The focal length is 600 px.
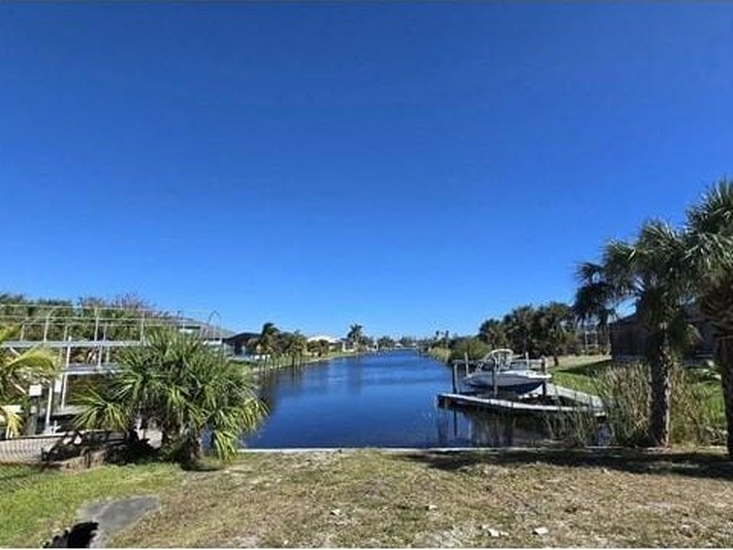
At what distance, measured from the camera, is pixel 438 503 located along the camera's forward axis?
6.77m

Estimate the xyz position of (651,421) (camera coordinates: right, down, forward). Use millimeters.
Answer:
(5634, 2894, 11438)

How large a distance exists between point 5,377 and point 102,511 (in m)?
3.25

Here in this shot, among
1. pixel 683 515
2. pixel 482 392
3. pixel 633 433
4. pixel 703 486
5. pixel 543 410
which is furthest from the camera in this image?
pixel 482 392

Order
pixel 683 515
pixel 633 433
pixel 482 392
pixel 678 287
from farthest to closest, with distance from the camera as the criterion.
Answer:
pixel 482 392
pixel 633 433
pixel 678 287
pixel 683 515

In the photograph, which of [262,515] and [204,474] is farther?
[204,474]

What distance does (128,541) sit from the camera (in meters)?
5.96

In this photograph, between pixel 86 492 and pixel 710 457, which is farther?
pixel 710 457

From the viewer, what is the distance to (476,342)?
243ft

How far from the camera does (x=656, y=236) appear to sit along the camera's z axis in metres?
9.87

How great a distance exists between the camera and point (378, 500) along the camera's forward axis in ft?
22.9

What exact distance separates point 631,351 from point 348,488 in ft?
138

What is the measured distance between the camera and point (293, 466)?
9403 millimetres

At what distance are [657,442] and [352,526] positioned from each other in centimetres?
782

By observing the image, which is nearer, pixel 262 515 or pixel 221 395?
pixel 262 515

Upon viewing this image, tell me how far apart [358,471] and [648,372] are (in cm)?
792

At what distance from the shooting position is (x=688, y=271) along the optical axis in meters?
8.72

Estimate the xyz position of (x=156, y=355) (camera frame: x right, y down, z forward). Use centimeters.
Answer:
(-345, 133, 1005)

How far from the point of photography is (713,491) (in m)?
7.03

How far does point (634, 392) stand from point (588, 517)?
7.43 meters

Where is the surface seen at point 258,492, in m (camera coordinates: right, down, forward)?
(-1.37, 2.77, 7.68)

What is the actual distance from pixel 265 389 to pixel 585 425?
35.0 metres

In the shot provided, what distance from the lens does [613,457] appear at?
387 inches
